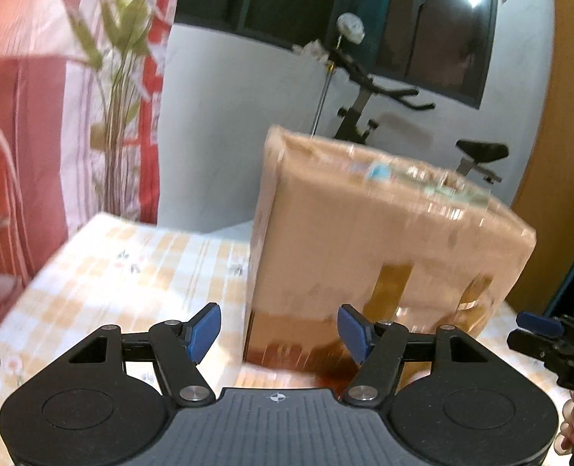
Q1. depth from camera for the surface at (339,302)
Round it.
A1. 24 centimetres.

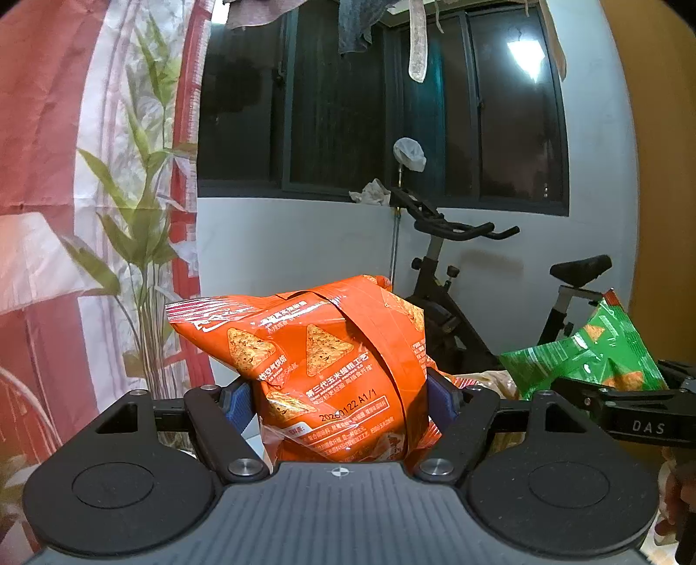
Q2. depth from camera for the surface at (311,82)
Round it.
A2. 140 centimetres.

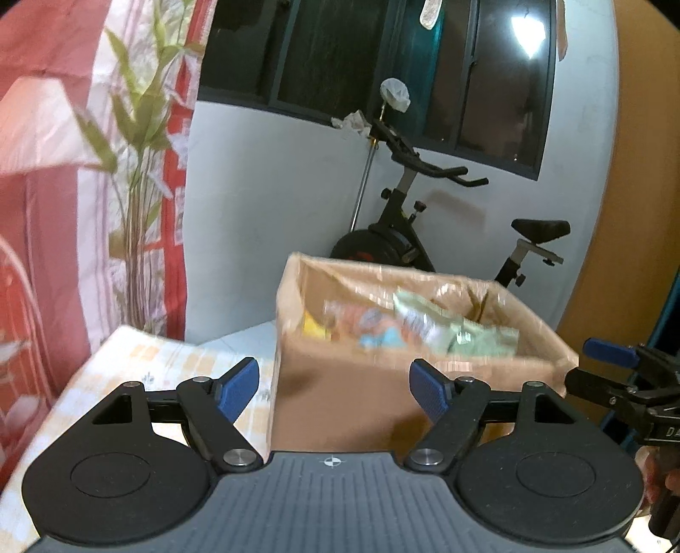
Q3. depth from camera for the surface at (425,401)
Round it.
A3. 11 centimetres.

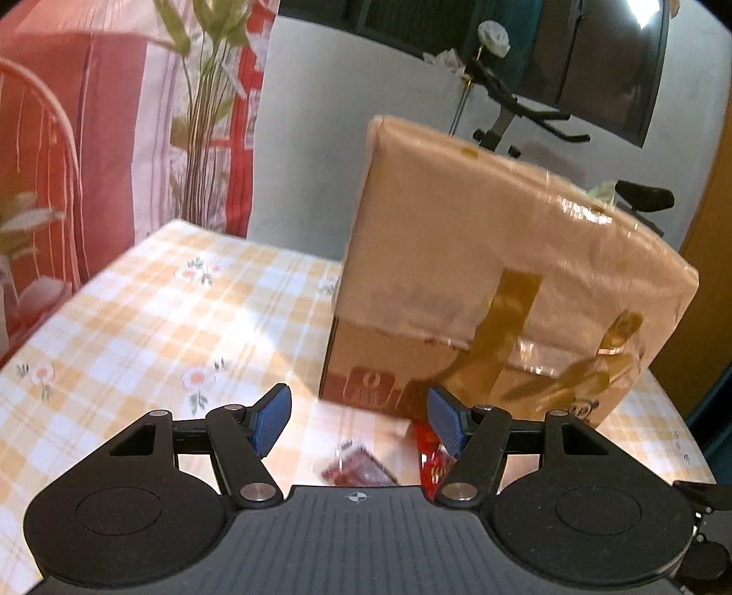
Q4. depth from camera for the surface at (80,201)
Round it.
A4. 32 centimetres.

